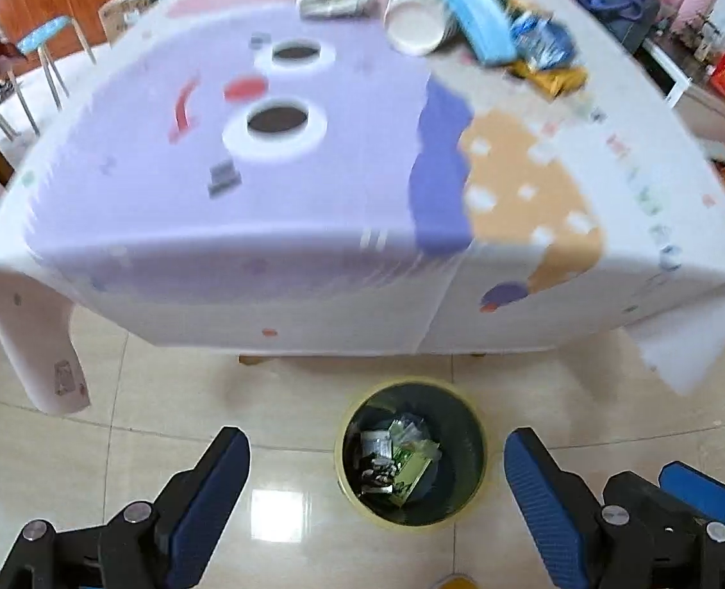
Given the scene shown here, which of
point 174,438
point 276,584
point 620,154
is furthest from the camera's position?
point 174,438

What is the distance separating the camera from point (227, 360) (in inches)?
32.11

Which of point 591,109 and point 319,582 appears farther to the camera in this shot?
point 319,582

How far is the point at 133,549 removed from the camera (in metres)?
0.057

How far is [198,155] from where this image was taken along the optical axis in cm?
21.9

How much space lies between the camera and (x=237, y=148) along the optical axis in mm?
221

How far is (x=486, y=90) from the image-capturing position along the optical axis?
0.267m

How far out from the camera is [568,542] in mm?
63

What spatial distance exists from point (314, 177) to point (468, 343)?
19.2 cm

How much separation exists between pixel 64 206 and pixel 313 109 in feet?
0.585

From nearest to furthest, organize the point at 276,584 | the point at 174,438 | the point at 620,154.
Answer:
the point at 620,154 → the point at 276,584 → the point at 174,438

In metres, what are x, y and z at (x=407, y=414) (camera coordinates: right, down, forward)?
(0.088, 0.235, 0.744)

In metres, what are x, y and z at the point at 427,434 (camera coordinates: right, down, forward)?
(0.129, 0.275, 0.739)

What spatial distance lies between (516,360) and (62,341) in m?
0.851

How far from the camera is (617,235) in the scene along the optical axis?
0.677 ft

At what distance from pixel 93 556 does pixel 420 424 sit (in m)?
0.738

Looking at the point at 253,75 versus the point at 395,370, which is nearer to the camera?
the point at 253,75

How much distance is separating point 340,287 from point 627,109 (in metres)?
0.327

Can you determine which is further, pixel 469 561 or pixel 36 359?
pixel 469 561

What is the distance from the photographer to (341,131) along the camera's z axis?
230 mm

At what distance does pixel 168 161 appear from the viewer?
0.217m

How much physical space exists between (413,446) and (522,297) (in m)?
0.563

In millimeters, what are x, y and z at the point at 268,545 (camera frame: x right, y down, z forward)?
(-190, 487, 645)
